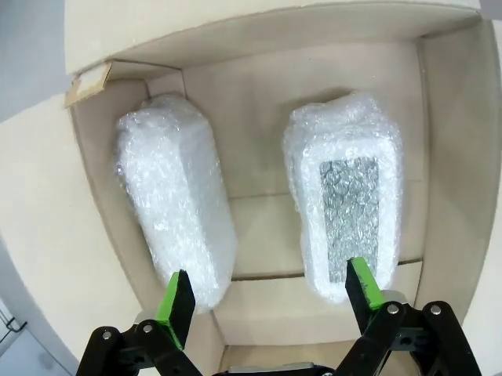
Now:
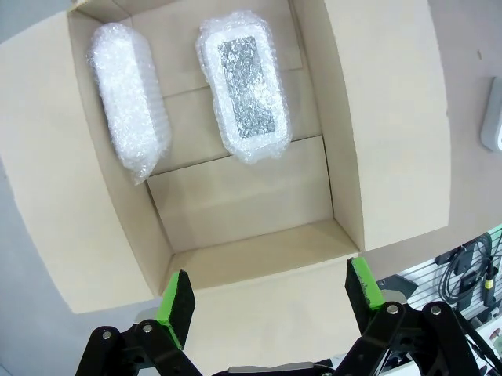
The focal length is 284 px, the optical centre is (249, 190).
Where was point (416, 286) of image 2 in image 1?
hidden
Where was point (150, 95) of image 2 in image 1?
[212, 221]
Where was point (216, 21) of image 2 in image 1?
[321, 121]
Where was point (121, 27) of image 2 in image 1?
[164, 121]
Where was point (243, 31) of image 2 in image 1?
[363, 148]
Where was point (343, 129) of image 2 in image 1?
[456, 297]
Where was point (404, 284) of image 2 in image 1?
hidden
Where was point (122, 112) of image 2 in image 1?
[173, 252]
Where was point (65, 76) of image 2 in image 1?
[82, 204]
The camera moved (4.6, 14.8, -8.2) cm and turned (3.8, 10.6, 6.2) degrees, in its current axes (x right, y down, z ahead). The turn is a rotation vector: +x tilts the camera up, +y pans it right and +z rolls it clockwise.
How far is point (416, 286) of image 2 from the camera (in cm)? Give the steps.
Match in image 1: hidden, so can't triangulate
Depth ~ 63.5 cm
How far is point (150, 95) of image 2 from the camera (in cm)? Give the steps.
Match in image 1: (212, 221)
Lens distortion: too large to triangulate
Depth ~ 28.8 cm
